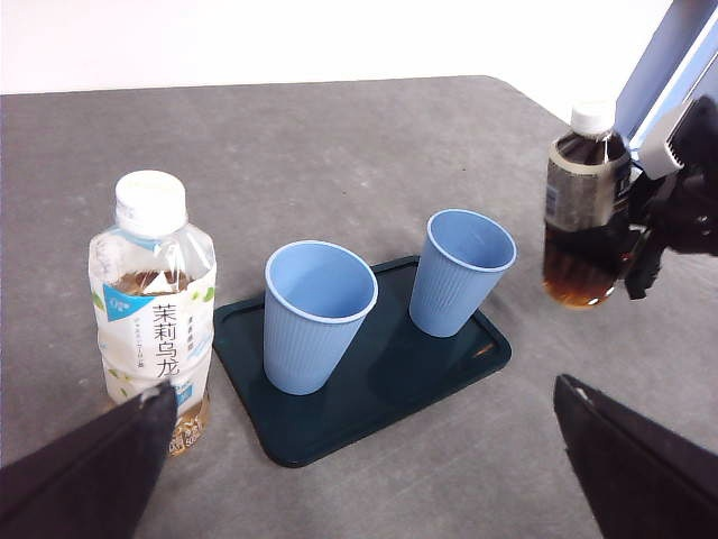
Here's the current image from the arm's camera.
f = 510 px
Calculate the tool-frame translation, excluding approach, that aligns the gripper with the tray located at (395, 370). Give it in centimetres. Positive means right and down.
[2, 18]
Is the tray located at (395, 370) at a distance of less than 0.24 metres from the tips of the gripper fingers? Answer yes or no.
no
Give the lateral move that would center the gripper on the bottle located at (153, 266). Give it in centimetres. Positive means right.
-11
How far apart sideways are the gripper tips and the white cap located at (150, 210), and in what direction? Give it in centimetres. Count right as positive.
-10
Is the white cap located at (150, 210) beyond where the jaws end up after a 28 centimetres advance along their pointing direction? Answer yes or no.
no
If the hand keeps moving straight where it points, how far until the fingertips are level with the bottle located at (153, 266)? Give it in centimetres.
13
